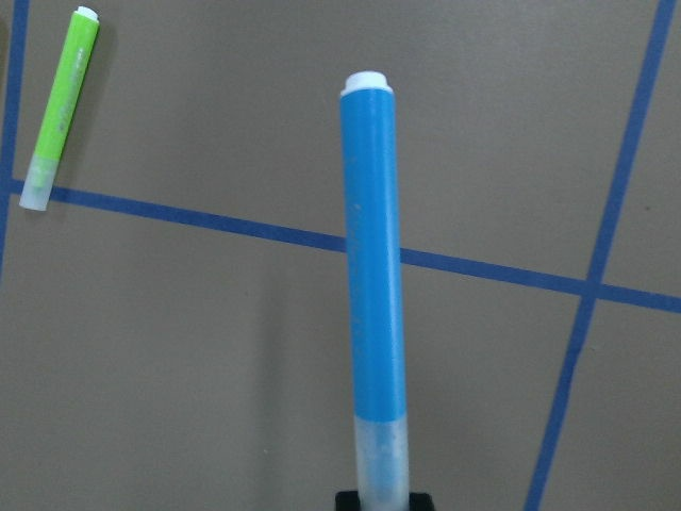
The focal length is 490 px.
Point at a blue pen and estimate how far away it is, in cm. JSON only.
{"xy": [367, 100], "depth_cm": 11.8}
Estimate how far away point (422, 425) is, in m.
0.355
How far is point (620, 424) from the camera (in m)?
0.351
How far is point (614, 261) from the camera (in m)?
0.336
